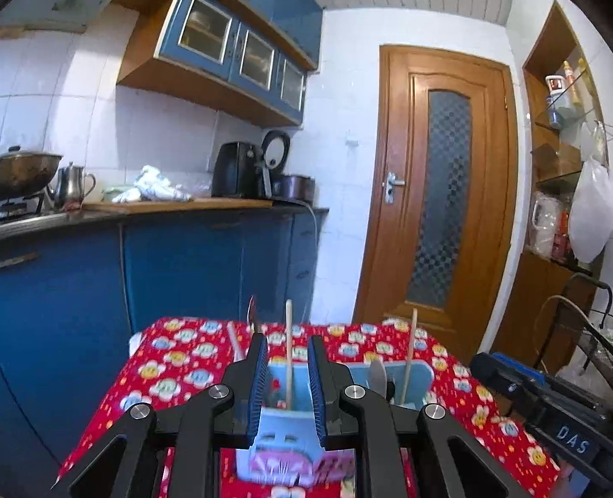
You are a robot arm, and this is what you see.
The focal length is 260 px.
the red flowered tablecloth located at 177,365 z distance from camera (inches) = 13
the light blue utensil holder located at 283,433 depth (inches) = 6
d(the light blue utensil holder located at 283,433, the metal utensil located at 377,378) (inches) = 4
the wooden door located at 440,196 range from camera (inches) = 52
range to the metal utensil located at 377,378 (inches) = 8
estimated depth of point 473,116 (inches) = 45
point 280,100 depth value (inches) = 51
